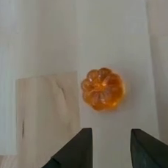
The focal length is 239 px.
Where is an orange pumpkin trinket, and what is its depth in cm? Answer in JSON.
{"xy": [103, 89], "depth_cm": 12.8}
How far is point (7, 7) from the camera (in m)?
0.163
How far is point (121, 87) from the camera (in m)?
0.126
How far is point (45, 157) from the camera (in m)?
0.141
